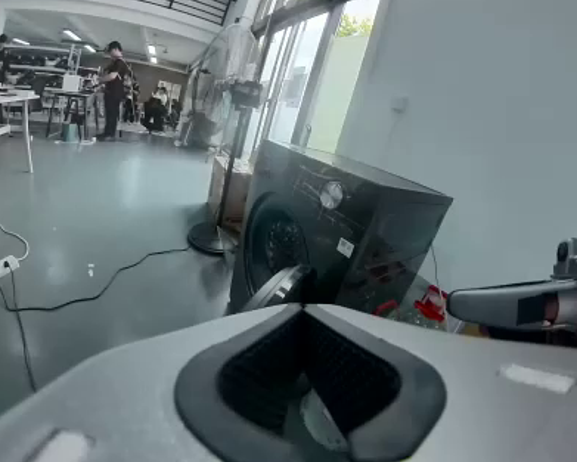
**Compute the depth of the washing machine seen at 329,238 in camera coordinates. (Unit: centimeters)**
It's 50.3 centimeters away.

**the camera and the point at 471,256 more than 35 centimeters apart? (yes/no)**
yes

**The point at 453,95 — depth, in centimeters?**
Maybe 78.3 centimeters.

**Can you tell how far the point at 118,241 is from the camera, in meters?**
I'd estimate 1.211 meters.

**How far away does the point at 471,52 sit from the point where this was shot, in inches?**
Around 26.0 inches.

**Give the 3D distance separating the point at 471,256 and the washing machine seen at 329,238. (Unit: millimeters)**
It's about 760 millimeters.

